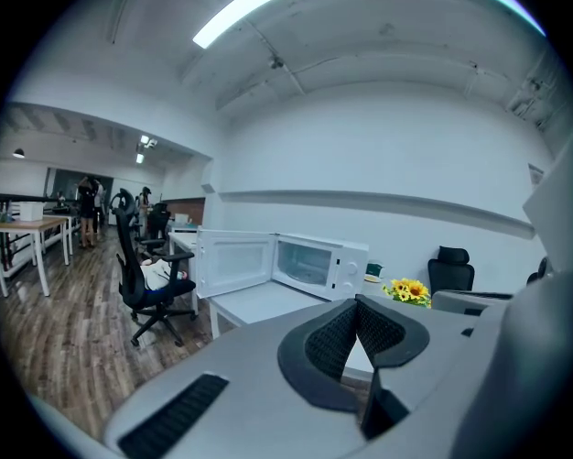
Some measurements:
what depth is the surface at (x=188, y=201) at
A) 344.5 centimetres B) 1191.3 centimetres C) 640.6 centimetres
A

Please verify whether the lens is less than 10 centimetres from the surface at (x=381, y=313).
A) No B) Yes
B

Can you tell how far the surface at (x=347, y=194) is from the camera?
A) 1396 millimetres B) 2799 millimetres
A

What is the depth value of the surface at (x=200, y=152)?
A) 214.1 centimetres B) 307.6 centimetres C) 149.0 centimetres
A

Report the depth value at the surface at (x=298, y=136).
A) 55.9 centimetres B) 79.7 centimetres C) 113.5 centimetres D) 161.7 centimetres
D

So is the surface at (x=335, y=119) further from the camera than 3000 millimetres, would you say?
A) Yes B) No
B

